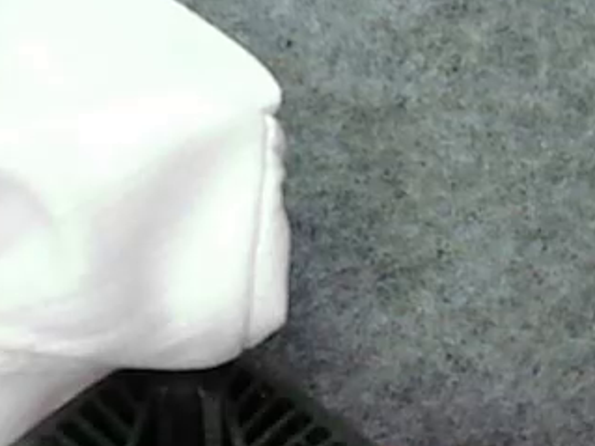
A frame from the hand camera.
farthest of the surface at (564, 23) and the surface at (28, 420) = surface at (564, 23)
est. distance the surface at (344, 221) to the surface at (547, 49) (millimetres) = 48
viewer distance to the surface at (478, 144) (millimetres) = 150
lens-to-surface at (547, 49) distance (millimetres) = 155
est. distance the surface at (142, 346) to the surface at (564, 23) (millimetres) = 100
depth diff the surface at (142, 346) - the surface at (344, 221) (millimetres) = -43
